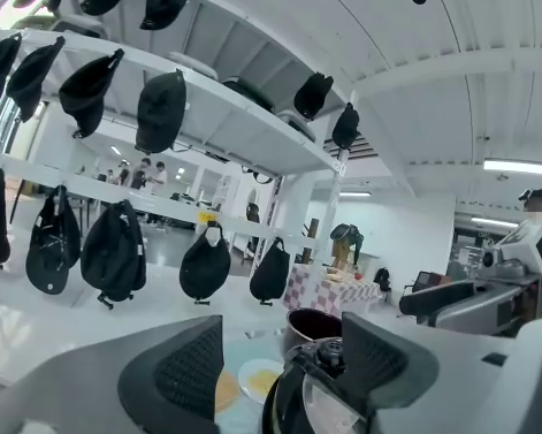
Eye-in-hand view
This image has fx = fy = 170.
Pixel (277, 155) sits 97cm from the camera.
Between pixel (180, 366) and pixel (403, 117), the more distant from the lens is pixel (403, 117).
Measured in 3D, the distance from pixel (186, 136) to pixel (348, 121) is 93cm.
